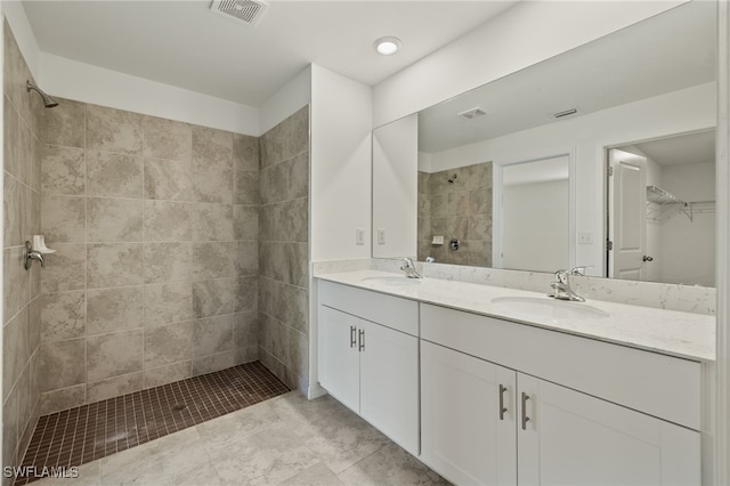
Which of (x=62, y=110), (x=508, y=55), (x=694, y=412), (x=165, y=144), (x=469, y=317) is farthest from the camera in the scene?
(x=165, y=144)

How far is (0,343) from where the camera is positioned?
1.32 metres

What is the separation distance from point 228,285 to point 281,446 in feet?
4.88

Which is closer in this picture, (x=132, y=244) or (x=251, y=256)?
(x=132, y=244)

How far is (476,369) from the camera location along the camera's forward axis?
1.30 metres

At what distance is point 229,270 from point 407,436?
2027 millimetres

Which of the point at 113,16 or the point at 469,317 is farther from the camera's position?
the point at 113,16

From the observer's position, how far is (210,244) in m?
2.75

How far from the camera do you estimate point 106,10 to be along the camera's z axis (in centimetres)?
173

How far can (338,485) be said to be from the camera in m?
1.52

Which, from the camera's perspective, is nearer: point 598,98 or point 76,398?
point 598,98

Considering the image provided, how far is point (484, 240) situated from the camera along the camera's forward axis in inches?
77.5

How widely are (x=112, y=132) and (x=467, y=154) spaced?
251 centimetres

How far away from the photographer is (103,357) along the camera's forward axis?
2.31m

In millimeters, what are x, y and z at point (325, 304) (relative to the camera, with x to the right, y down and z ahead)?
(-273, 424, 2229)

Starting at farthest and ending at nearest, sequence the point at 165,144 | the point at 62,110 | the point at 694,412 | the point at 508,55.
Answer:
1. the point at 165,144
2. the point at 62,110
3. the point at 508,55
4. the point at 694,412

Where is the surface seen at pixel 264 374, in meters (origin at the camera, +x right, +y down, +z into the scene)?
(-0.86, 1.12, 2.73)

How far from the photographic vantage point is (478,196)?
6.61ft

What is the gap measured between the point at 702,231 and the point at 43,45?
141 inches

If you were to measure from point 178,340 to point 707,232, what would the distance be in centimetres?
325

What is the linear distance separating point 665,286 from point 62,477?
9.45 feet

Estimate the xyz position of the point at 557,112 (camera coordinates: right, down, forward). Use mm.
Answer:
(984, -669, 1644)

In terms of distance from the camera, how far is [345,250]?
8.04 feet
